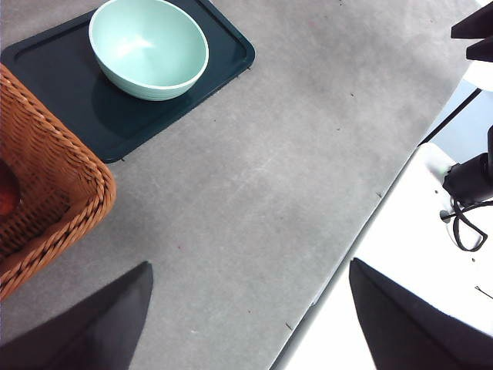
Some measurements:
Question: Which one is less far from the gripper tips: the dark tray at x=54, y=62 or the basket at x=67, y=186?
Answer: The basket

